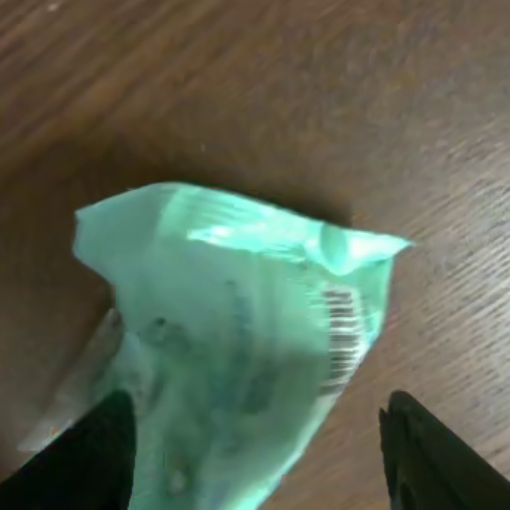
[request] To point the jaws dead-on at the mint-green sachet, how much should they move horizontally and vertically in the gripper's own frame in cm? Return JSON. Positive means right and up.
[reply] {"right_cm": -0.1, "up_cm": 1.2}
[request] Compute the depth of the mint-green sachet in camera coordinates. Report lengths in cm. Return JSON.
[reply] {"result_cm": 12.0}
